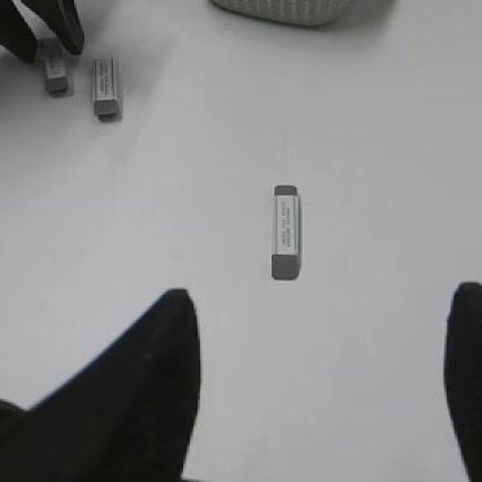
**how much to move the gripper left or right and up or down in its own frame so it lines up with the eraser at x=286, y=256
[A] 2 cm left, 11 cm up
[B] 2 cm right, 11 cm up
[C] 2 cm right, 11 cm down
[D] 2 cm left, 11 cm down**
D

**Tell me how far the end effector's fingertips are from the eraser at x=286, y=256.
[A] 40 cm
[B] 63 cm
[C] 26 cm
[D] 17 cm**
C

